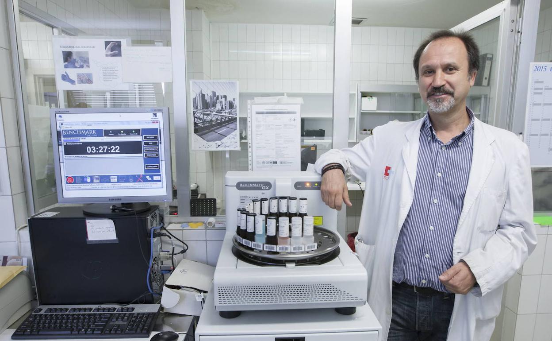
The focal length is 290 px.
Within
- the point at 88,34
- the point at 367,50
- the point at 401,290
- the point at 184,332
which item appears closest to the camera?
the point at 184,332

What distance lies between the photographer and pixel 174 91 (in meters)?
1.42

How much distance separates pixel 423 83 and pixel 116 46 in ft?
4.55

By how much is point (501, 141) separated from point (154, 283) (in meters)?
1.48

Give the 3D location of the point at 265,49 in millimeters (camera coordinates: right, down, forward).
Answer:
(-130, -1453, 3502)

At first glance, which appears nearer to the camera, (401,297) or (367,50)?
(401,297)

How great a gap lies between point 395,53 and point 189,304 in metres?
4.70

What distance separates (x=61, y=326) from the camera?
38.5 inches

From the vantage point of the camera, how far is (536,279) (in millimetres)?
1587

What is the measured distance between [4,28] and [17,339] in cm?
129

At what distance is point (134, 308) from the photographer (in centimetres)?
110

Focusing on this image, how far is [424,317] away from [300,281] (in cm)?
67

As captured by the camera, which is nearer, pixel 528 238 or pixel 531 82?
pixel 528 238

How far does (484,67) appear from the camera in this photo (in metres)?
1.74

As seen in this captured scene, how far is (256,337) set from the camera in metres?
0.81

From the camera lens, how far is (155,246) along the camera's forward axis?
1228 millimetres

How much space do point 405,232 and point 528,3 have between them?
1.38 meters

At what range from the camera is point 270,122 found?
4.70 feet

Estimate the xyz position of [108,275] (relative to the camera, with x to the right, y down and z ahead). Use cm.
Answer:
(-66, 42, 116)

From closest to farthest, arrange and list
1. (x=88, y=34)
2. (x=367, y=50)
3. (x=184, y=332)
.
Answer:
(x=184, y=332) → (x=88, y=34) → (x=367, y=50)

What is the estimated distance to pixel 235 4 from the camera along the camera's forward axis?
9.59 ft

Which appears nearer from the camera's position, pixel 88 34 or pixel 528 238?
pixel 528 238

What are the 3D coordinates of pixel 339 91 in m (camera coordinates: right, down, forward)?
(0.32, -0.40, 1.47)
